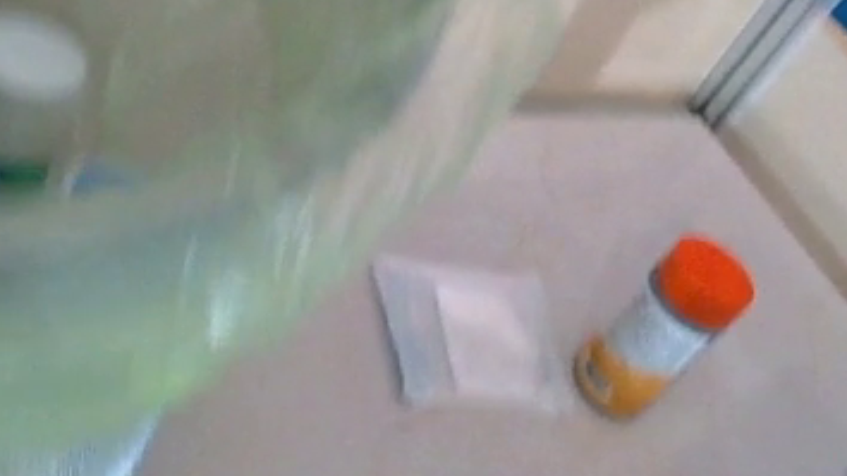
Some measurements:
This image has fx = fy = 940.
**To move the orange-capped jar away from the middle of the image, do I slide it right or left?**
Right

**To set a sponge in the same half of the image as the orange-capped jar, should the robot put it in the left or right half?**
Right

